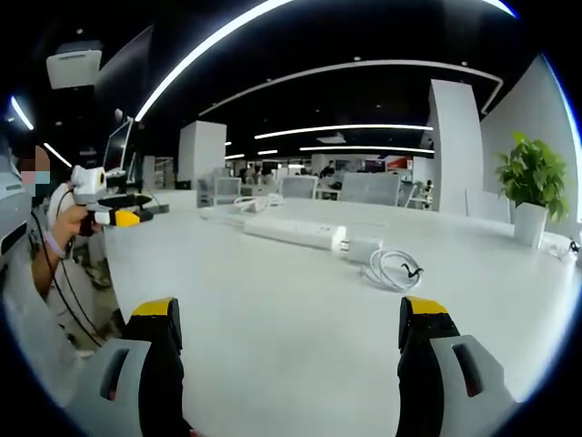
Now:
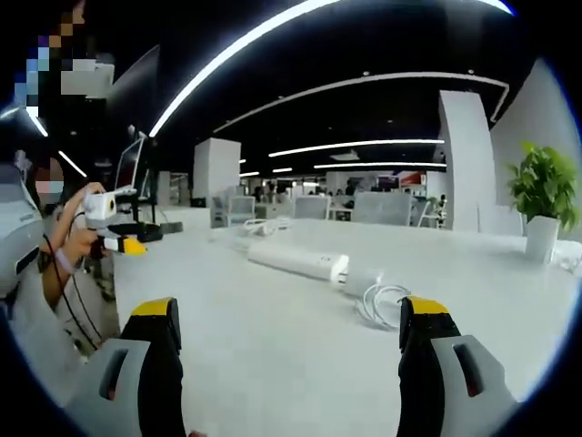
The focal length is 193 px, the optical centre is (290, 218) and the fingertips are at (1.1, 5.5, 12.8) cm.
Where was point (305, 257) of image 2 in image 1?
[303, 228]
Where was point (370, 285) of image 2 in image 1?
[373, 251]
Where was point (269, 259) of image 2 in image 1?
[266, 232]
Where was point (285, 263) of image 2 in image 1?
[284, 234]
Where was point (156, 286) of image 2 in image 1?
[150, 268]
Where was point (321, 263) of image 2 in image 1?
[321, 233]
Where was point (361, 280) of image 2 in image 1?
[362, 248]
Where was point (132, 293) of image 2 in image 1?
[125, 278]
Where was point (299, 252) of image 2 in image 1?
[296, 224]
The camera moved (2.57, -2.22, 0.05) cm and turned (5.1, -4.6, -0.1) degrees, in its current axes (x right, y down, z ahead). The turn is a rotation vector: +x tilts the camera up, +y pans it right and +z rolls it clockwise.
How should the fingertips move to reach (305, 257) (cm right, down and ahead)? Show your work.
In image 1: (303, 228)
Lens distortion: small
Corrected for the turn = (303, 228) rotated by (-5.1, 4.6, 0.1) degrees = (319, 246)
Disparity in x = 319 - 305 = 14 px
Pixels from centre = 319 - 290 = 29 px
Depth = (focal length * move right - pixels from centre * move ahead) / disparity = (193 * 2.57 - 29 * 0.05) / 14 = (496.01 - 1.45) / 14 = 494.56 / 14 = 35.3 cm
Right of the camera = (x - centre x) * depth / focal length = (305 - 290) * 35.3 / 193 = 2.7 cm
Down from the camera = (y - centre y) * depth / focal length = (257 - 218) * 35.3 / 193 = 7.1 cm
Offset = (right, down, depth) - fingertips = (2.7, 7.1, 35.3) - (1.1, 5.5, 12.8) = (1.6, 1.6, 22.5) cm
Would closing now pinch that exact spot? no
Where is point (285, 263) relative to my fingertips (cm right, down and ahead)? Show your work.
In image 1: (284, 234)
Lens distortion: small
Corrected for the turn = (284, 234) rotated by (-5.1, 4.6, 0.1) degrees = (299, 252)
Disparity in x = 299 - 285 = 14 px
Pixels from centre = 299 - 290 = 9 px
Depth = (focal length * move right - pixels from centre * move ahead) / disparity = (193 * 2.57 - 9 * 0.05) / 14 = (496.01 - 0.45) / 14 = 495.56 / 14 = 35.4 cm
Right of the camera ~ -0.8 cm
Down from the camera ~ 8.4 cm
Offset = (right, down, depth) - fingertips = (-0.8, 8.4, 35.4) - (1.1, 5.5, 12.8) = (-1.9, 2.9, 22.6) cm
Would closing now pinch that exact spot? no
